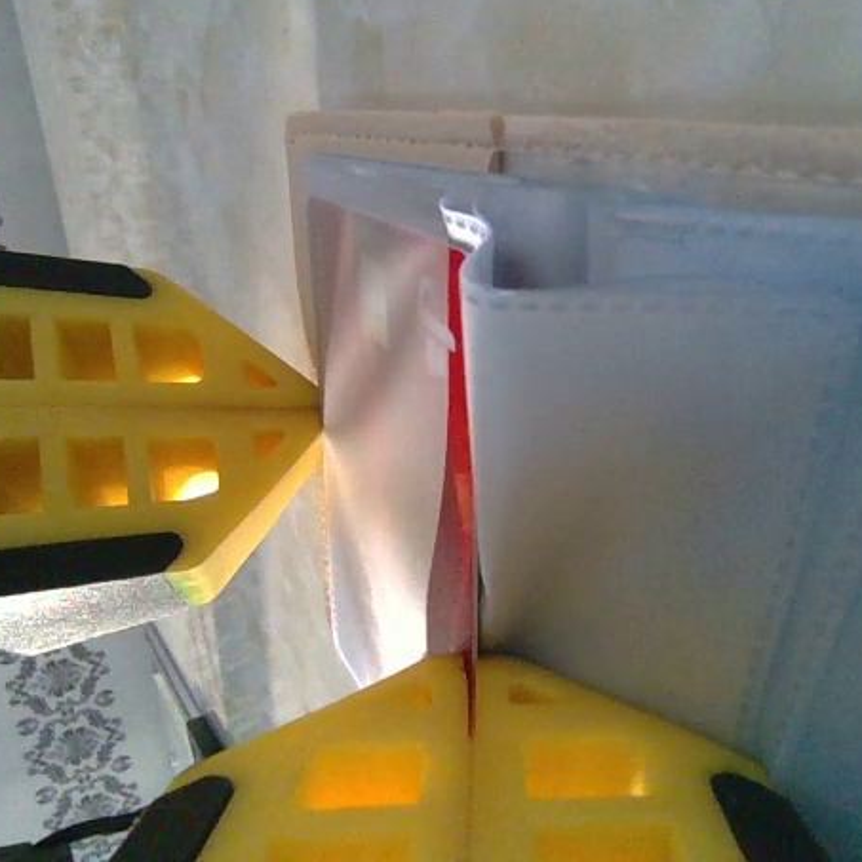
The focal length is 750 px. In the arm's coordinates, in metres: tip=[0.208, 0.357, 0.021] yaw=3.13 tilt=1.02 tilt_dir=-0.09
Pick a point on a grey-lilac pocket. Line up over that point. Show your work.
Grey-lilac pocket: at (655, 499)
Going straight down, the gripper lands at: (506, 678)
Error right in the image ≈ 0.021 m
Error up in the image ≈ 0.035 m
Image right, in the arm's axes = (cos(yaw), sin(yaw)) = (cos(3.13), sin(3.13)) = (-1.000, 0.012)
Image up, in the arm's axes = (-sin(yaw), cos(yaw)) = (-0.012, -1.000)
Move = error right * image right + error up * image up = 0.021 * (-1.000, 0.012) + 0.035 * (-0.012, -1.000) = (-0.021, -0.035) m
Target = tip + move = (0.208, 0.357) + (-0.021, -0.035) = (0.187, 0.322) m
Length of the move = sqrt((-0.021)^2 + (-0.035)^2) = 0.041 m
Lined up already (within 0.02 m)? 0.041 >= 0.02, so no
